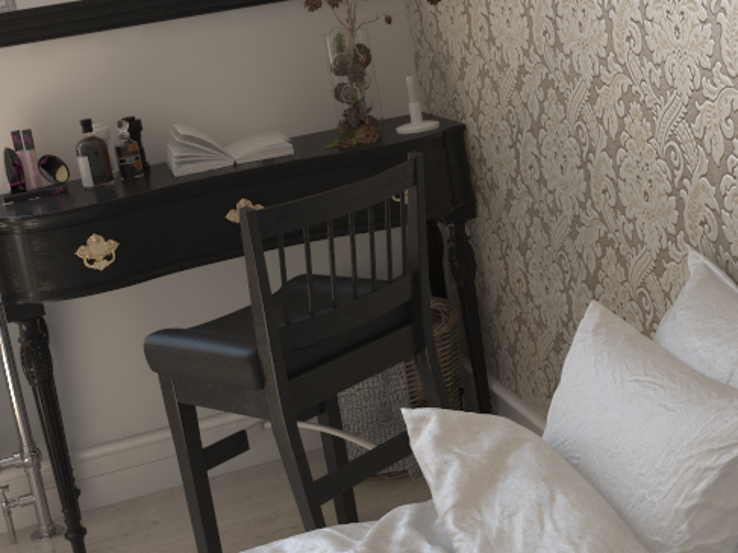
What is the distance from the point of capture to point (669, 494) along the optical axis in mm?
1584

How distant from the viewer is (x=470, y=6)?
115 inches

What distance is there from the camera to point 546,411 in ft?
10.0

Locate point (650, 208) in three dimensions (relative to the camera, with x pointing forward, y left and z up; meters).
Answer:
(2.26, -0.48, 0.12)

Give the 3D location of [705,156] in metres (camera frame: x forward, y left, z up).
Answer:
(2.02, -0.52, 0.18)

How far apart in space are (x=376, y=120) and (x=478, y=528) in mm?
1645

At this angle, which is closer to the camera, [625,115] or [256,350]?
[625,115]

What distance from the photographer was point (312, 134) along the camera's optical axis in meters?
3.40

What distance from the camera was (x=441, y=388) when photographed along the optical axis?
9.00 ft

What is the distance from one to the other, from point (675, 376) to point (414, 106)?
1.58m

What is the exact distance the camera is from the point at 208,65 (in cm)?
332

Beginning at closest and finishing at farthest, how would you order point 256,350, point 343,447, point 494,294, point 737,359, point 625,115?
point 737,359 → point 625,115 → point 256,350 → point 343,447 → point 494,294

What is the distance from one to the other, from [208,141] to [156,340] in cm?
60

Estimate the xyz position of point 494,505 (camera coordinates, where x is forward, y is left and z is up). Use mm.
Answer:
(1715, -161, -290)

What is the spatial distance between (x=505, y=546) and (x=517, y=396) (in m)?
1.61

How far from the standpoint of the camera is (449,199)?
3.13m

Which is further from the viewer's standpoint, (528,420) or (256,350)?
(528,420)

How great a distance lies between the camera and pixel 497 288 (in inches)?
126

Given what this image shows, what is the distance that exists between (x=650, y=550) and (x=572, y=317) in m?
1.18

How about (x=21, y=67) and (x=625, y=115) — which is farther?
(x=21, y=67)

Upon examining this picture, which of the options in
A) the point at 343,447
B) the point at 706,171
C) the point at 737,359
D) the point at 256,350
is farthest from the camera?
the point at 343,447

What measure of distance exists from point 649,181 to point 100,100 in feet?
5.08

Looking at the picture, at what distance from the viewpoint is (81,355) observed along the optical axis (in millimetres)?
3385
